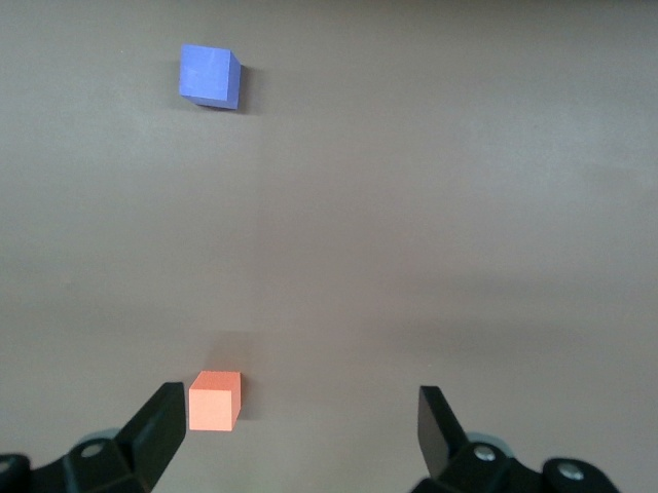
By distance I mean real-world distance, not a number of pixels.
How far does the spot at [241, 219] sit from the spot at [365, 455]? 426 millimetres.
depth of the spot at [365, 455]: 640 millimetres.
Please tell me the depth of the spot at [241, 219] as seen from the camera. 572 millimetres.
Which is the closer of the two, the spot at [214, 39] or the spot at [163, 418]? The spot at [163, 418].
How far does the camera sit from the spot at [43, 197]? 562 millimetres.
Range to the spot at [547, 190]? 572 millimetres.
